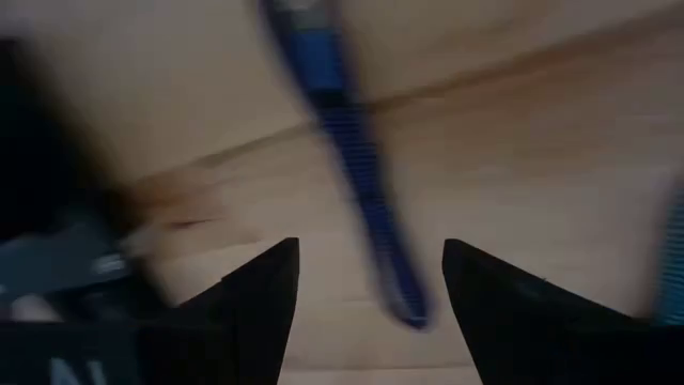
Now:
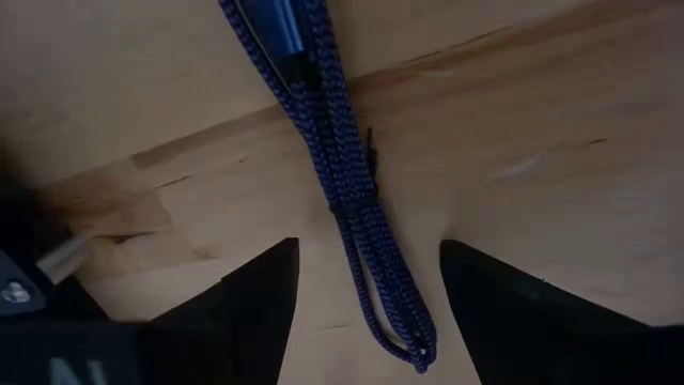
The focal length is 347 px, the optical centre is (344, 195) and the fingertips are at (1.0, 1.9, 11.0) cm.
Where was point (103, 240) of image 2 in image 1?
[170, 225]
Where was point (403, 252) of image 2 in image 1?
[408, 239]
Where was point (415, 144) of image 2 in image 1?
[415, 151]
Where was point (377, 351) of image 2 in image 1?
[387, 323]
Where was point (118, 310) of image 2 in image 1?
[179, 285]
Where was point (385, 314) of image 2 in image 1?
[394, 290]
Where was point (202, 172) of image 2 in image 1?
[251, 173]
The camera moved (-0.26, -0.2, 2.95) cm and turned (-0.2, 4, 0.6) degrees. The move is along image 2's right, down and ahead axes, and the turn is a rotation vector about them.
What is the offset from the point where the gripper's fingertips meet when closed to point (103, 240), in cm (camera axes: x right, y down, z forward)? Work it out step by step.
Same point in image 1: (170, 225)
Lens distortion: small
Without the rotation = (170, 225) rotated by (0.2, -4, -0.6) degrees = (139, 227)
Parallax in x = 139 − 103 = 36 px
Pixels from centre = 139 − 344 = -205 px
Depth = (focal length × move right − pixels from centre × move ahead) / parallax = (347 × (-0.26) − (-205) × 2.95) / 36 = (-90.22 − (-604.75)) / 36 = 514.53 / 36 = 14.3 cm
Right of the camera ≈ -10.1 cm
Down from the camera ≈ 1.9 cm
From the fingertips = (right, down, depth) − fingertips = (-10.1, 1.9, 14.3) − (1.0, 1.9, 11.0) = (-11.1, 0.0, 3.3) cm
Between the fingers? no
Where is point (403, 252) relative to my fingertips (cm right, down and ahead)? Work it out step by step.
Same point in image 1: (408, 239)
Lens distortion: small
Without the rotation = (408, 239) rotated by (0.2, -4, -0.6) degrees = (384, 237)
Parallax in x = 384 − 403 = -19 px
Pixels from centre = 384 − 344 = 40 px
Depth = (focal length × move right − pixels from centre × move ahead) / parallax = (347 × (-0.26) − 40 × 2.95) / (-19) = (-90.22 − 118) / (-19) = -208.22 / (-19) = 11.0 cm
Right of the camera = (x − centre x) × depth / focal length = (403 − 344) × 11.0 / 347 = 1.9 cm
Down from the camera = (y − centre y) × depth / focal length = (252 − 195) × 11.0 / 347 = 1.8 cm
From the fingertips = (right, down, depth) − fingertips = (1.9, 1.8, 11.0) − (1.0, 1.9, 11.0) = (0.9, -0.1, 0.0) cm
Between the fingers? yes
